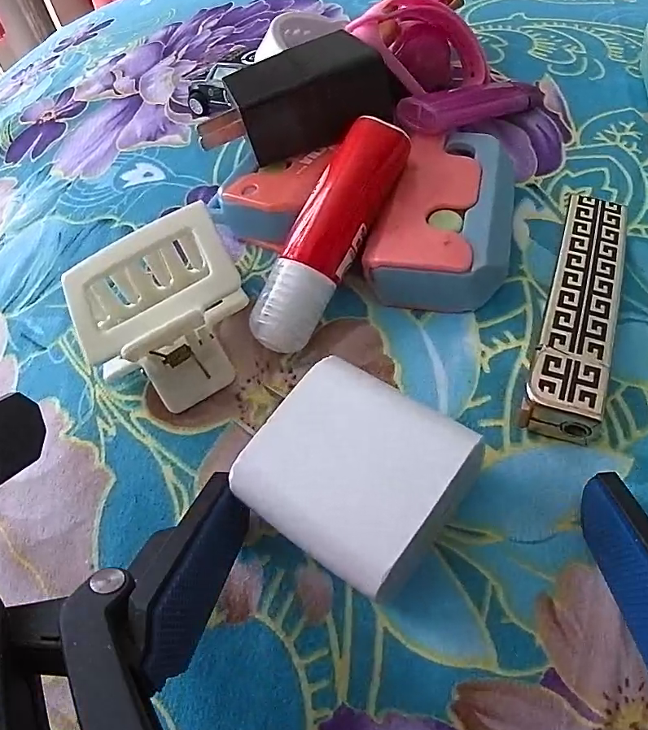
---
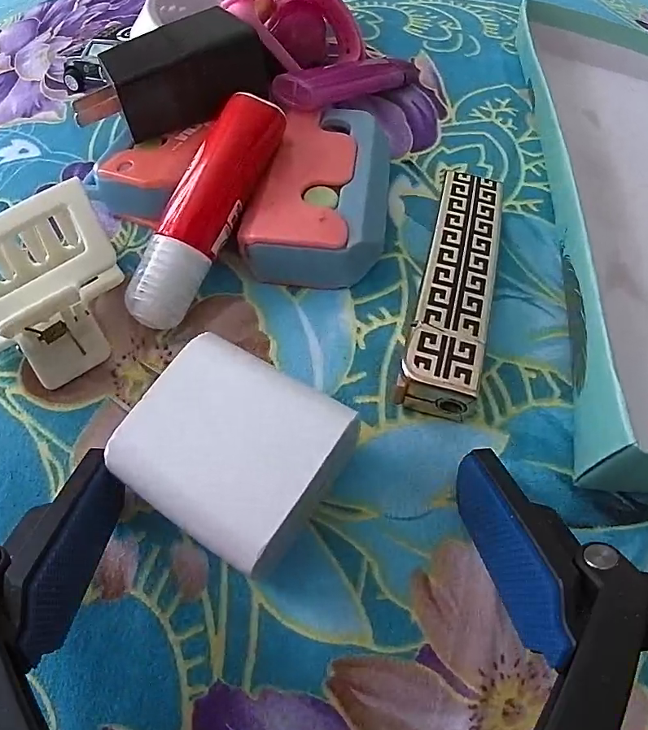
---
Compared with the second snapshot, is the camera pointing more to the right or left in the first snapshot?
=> left
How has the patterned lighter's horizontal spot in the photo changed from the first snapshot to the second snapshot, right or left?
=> left
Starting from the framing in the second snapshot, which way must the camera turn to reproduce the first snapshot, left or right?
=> left
